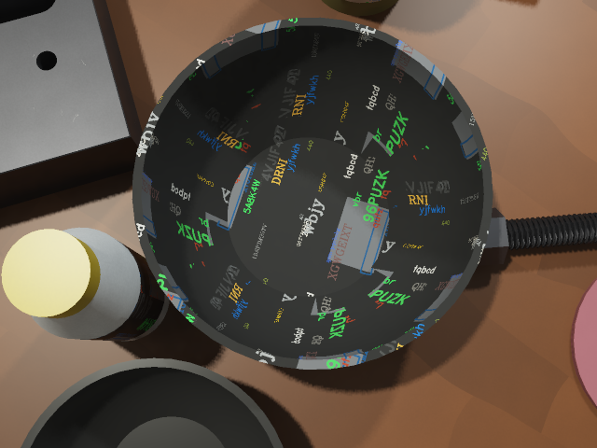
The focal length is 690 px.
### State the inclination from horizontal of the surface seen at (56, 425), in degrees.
75°

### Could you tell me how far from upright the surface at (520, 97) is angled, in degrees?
90°

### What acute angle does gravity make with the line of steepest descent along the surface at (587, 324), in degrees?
90°

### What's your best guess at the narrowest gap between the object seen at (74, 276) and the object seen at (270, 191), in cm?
0.4 cm

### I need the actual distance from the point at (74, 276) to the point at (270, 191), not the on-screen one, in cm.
14.4 cm

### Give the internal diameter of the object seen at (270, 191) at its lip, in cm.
14.4 cm

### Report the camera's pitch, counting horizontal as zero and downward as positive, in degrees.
80°

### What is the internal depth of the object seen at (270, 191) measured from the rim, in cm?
6.7 cm

